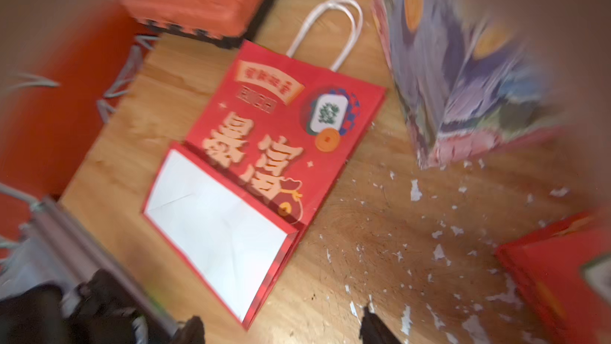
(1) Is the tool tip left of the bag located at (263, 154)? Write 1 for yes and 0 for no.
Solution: 0
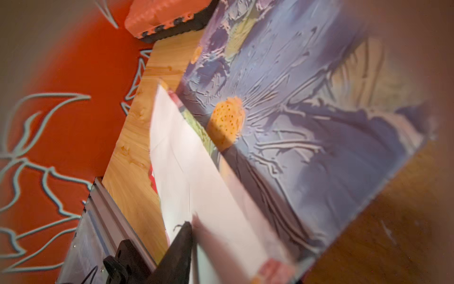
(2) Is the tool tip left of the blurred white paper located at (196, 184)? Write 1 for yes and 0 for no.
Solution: 0
